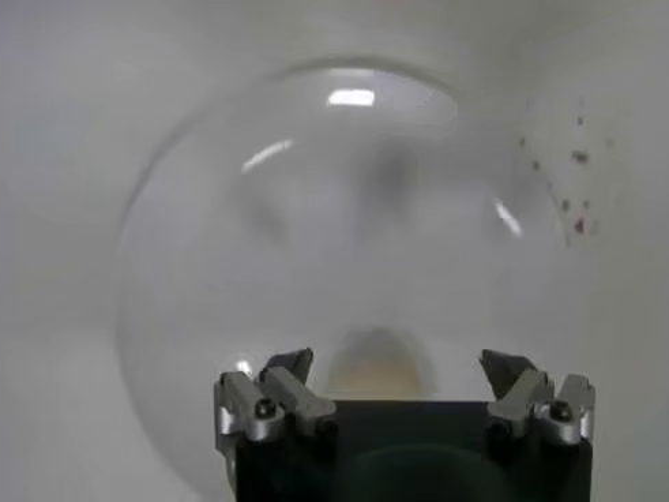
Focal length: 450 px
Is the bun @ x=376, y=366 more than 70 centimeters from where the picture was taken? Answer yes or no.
No.
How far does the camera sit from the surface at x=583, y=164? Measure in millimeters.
The depth of the surface at x=583, y=164 is 343 millimeters.
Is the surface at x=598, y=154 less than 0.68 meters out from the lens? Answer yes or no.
Yes.
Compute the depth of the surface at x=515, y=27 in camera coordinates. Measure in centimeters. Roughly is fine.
The depth of the surface at x=515, y=27 is 34 centimeters.
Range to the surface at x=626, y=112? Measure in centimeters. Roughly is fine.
From the viewpoint of this photo, the surface at x=626, y=112 is 34 centimeters away.
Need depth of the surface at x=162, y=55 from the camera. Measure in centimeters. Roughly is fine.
In camera coordinates, the surface at x=162, y=55 has a depth of 33 centimeters.
